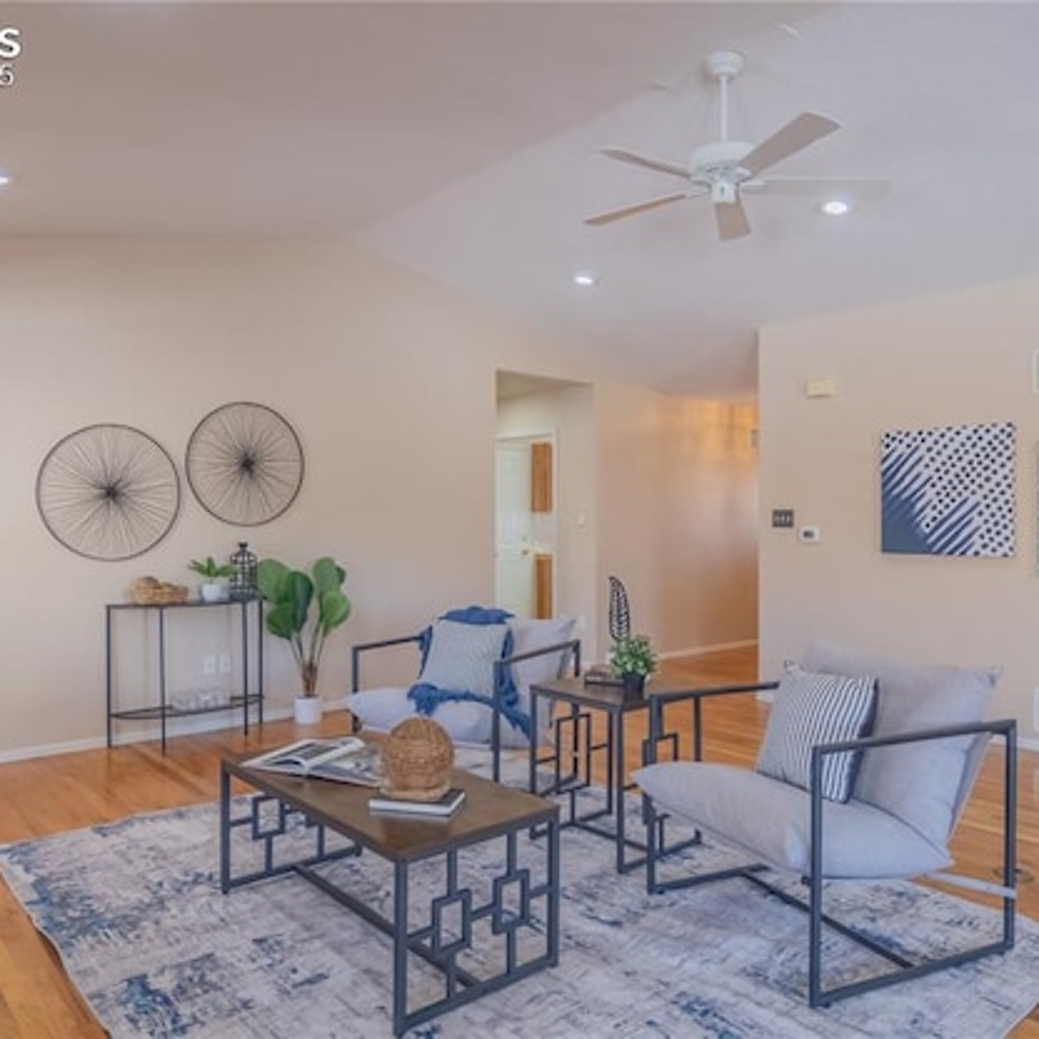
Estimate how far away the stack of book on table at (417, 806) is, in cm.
250.7
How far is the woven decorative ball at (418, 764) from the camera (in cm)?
252.7
